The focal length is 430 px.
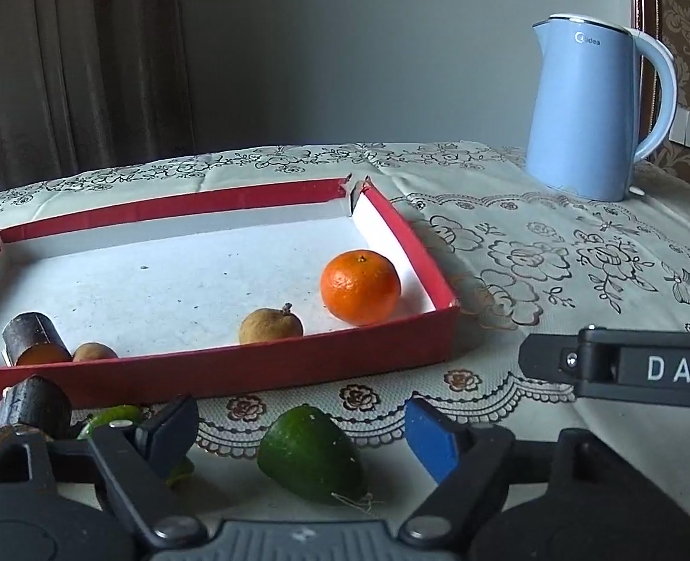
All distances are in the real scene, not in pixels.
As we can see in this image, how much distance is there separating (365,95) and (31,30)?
839mm

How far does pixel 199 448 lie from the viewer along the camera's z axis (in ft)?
0.54

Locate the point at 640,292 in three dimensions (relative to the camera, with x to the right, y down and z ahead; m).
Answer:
(0.240, 0.006, 0.287)

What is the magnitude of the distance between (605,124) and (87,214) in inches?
22.40

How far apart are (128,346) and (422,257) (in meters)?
0.18

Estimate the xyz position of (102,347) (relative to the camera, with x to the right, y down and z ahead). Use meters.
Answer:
(-0.116, 0.032, 0.181)

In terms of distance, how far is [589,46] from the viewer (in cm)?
40.2

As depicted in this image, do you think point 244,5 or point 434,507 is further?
point 244,5

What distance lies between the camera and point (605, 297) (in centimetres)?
27.9

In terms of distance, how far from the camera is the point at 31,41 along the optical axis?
0.59 m

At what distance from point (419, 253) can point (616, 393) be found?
6.40 inches

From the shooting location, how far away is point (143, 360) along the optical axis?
163 mm

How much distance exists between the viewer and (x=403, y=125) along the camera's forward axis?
3.621 feet

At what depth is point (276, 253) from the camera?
311mm

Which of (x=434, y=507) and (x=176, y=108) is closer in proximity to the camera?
(x=434, y=507)

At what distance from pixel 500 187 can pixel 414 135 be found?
690mm

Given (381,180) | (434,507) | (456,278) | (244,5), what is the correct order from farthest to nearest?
(244,5), (381,180), (456,278), (434,507)

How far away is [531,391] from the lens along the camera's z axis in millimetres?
198

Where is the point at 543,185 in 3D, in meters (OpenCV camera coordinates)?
(0.253, -0.122, 0.497)

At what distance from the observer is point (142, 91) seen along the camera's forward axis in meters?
1.02

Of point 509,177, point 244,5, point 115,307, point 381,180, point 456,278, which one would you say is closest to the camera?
point 115,307

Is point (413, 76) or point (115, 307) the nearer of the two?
point (115, 307)

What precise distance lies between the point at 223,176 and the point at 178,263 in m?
0.21
